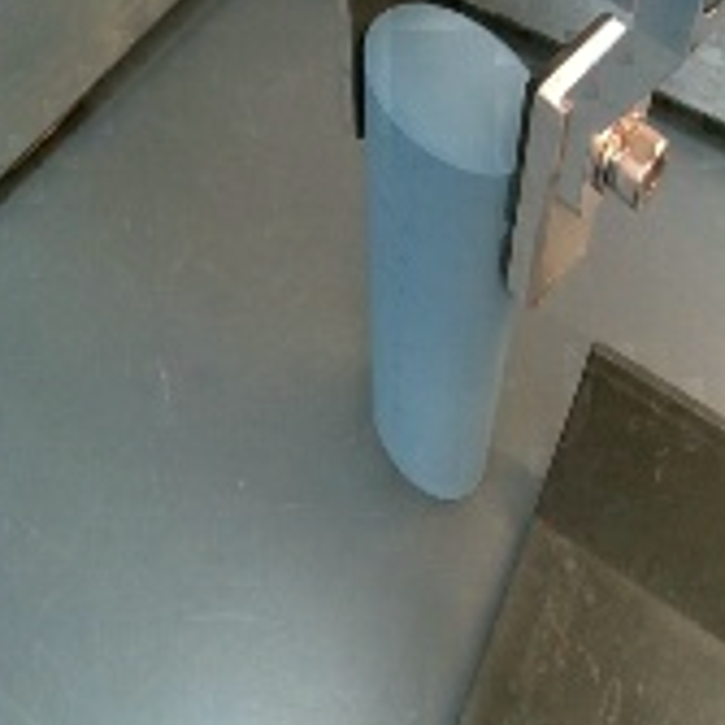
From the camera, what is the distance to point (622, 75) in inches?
3.93

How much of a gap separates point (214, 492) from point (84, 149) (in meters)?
0.127

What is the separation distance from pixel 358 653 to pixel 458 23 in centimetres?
12.3

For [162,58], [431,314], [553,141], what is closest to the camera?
[553,141]

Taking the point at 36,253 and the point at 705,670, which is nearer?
the point at 705,670

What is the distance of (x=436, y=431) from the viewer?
0.182 m

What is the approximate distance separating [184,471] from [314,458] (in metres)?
0.039

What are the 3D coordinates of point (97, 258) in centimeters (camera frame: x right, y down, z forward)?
(-9.3, -2.8, 24.5)

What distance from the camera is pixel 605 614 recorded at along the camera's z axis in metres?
0.180

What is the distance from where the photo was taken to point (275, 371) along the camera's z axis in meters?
0.223

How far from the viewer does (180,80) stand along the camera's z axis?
0.931 feet

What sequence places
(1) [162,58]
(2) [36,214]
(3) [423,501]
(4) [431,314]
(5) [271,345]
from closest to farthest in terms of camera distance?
(4) [431,314] < (3) [423,501] < (5) [271,345] < (2) [36,214] < (1) [162,58]

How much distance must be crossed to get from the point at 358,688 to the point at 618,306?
129 millimetres

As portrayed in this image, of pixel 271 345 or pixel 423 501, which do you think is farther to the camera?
pixel 271 345

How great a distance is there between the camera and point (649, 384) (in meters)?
0.174

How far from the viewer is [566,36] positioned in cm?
27.7

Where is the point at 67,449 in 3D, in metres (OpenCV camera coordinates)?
(-0.089, 0.020, 0.214)

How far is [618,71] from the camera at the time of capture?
0.328 ft

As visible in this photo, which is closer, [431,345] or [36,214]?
[431,345]

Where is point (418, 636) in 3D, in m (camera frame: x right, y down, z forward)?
(0.016, 0.056, 0.187)

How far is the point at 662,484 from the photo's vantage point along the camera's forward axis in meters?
0.176

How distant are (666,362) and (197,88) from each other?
19.9 cm

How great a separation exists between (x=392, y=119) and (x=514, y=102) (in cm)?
2.4
